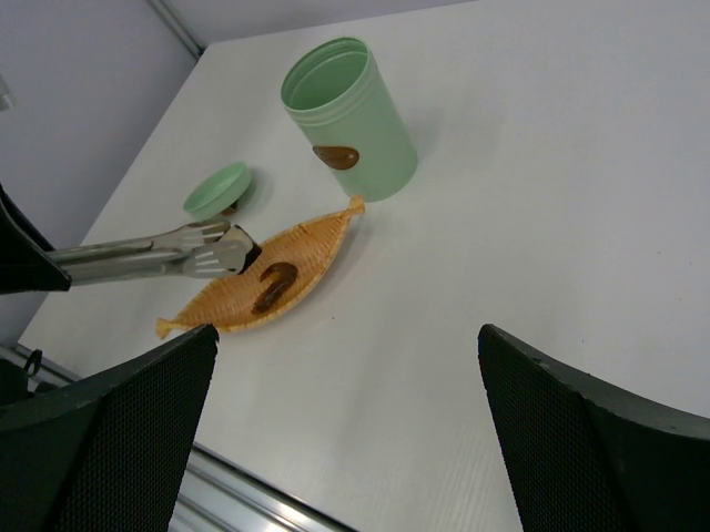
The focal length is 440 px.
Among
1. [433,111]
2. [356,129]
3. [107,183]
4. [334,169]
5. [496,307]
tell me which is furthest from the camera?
[107,183]

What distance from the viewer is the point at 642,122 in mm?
445

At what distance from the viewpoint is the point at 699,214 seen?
38.2 cm

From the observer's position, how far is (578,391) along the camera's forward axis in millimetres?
88

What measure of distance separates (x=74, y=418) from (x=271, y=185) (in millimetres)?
591

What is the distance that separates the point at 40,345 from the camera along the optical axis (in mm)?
702

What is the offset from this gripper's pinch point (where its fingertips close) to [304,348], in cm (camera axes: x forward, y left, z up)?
(34.0, 5.3, -6.8)

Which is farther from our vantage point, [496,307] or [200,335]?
[496,307]

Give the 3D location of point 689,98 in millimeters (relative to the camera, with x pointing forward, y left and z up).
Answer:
(436, -339, 174)

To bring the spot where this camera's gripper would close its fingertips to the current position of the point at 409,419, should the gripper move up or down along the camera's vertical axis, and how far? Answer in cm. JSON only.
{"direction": "down", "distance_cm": 12.0}

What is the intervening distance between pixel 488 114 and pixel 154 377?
52.7 cm

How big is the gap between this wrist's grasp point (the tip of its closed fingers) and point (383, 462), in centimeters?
29.5

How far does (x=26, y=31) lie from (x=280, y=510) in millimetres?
860

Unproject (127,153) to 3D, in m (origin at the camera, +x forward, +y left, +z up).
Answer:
(0.900, 0.476, 0.243)

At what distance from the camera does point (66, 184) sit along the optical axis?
814 mm

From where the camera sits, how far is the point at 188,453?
4.93 inches

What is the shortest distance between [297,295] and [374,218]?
134 mm

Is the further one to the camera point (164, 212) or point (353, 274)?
point (164, 212)

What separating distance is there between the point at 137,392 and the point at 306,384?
0.383 meters

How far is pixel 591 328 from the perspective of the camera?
0.376m

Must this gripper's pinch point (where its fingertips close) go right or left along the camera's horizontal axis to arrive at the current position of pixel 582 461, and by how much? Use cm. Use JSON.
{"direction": "right", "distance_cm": 4.7}

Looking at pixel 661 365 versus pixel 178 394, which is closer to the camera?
pixel 178 394

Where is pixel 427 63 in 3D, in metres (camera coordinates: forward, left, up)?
(0.625, -0.105, 0.298)

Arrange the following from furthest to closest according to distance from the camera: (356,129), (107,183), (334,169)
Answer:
(107,183) > (334,169) > (356,129)

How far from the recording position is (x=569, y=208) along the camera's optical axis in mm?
434

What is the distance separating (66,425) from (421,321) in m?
0.391

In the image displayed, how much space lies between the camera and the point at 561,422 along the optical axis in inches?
3.53
